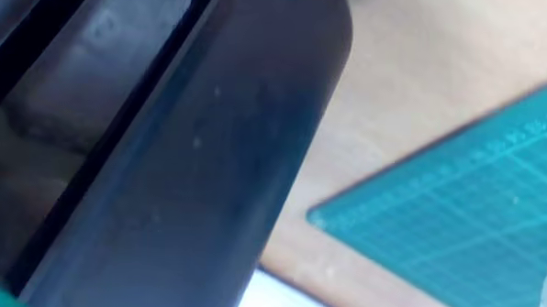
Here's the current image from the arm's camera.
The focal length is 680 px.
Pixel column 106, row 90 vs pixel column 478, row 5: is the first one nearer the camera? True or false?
True.

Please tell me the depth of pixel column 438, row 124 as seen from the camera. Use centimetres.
39.0

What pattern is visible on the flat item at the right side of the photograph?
It bears a grid of pale lines, with scale markings near its edge.

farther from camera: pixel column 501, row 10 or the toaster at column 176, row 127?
pixel column 501, row 10

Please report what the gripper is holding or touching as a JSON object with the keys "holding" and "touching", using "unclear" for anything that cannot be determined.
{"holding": "unclear", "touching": "unclear"}

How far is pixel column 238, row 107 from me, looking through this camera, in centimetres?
23.8

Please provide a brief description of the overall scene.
A large, dark, glossy object with a rounded corner and a slot-like opening fills the left side of the view. To its right, a teal mat lies on a light brown surface, and a bright white area is visible at the bottom. The image is somewhat blurred.

